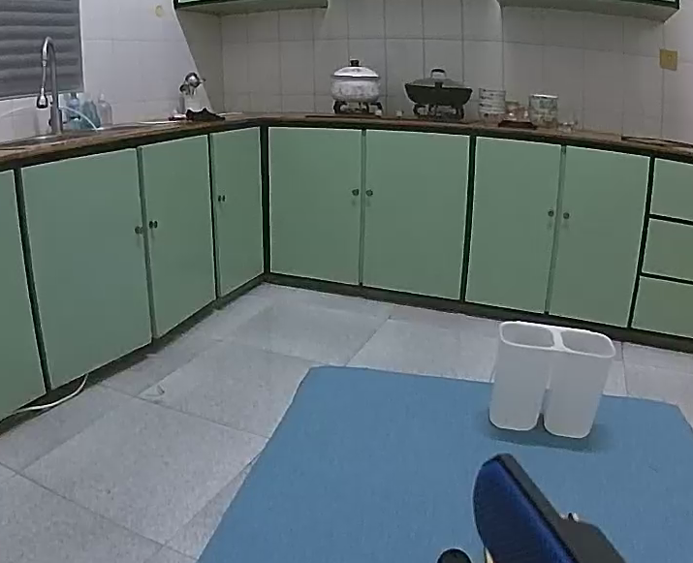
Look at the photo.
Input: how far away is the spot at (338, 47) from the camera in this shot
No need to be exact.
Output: Roughly 2.9 m.
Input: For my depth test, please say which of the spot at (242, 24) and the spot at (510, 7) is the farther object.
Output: Looks like the spot at (242, 24).
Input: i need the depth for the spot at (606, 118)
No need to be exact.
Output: Around 2.6 m.
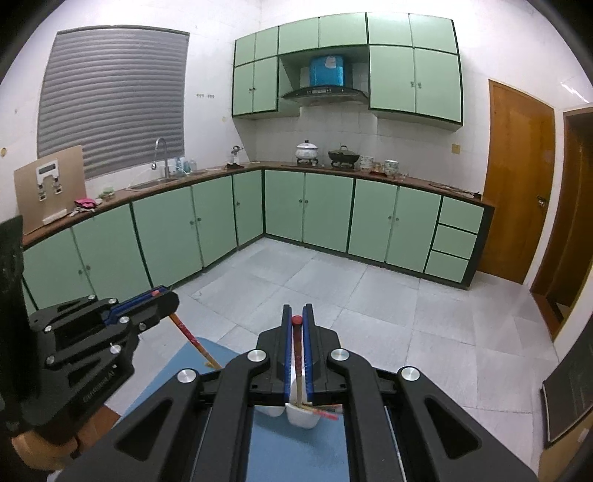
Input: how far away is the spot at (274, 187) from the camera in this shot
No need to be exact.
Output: Roughly 2.2 m.
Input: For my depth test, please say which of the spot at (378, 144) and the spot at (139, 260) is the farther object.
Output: Looks like the spot at (378, 144).
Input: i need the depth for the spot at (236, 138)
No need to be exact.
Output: Around 2.4 m.
